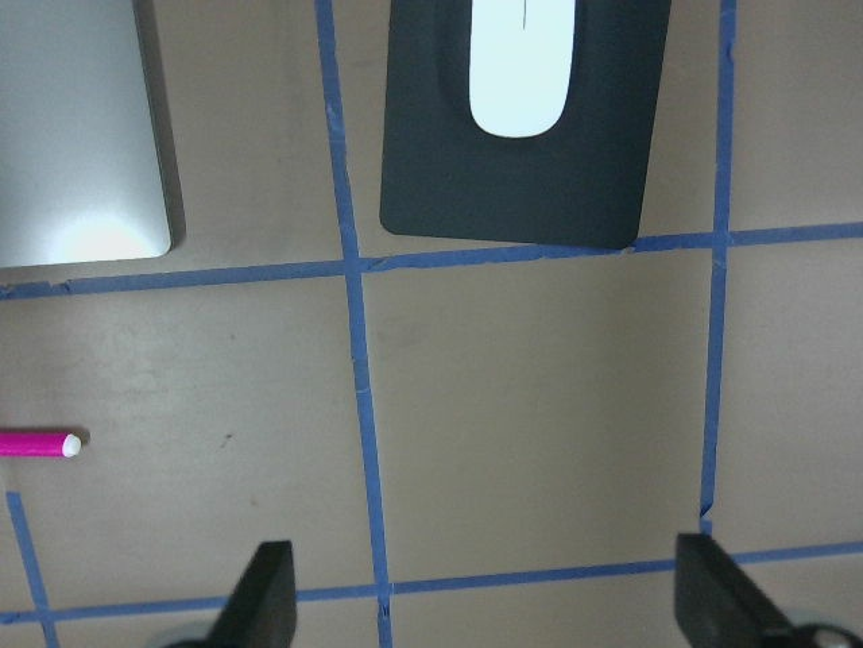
What left-right and up-down translation of the end effector aligns it with the mouse, leaving depth alone, in metres?
Answer: Right by 0.036 metres and up by 0.199 metres
Robot self-check: advance 0.3 metres in gripper direction; still short of the mouse?
Answer: No
